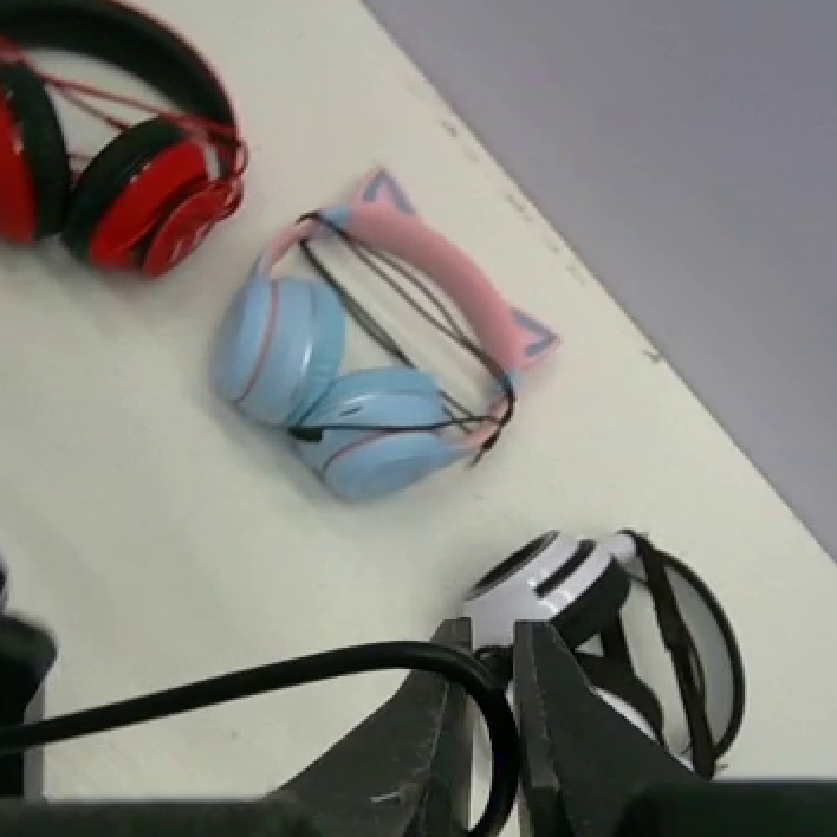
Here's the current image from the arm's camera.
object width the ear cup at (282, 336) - 7cm
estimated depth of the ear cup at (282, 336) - 48cm
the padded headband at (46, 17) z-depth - 53cm
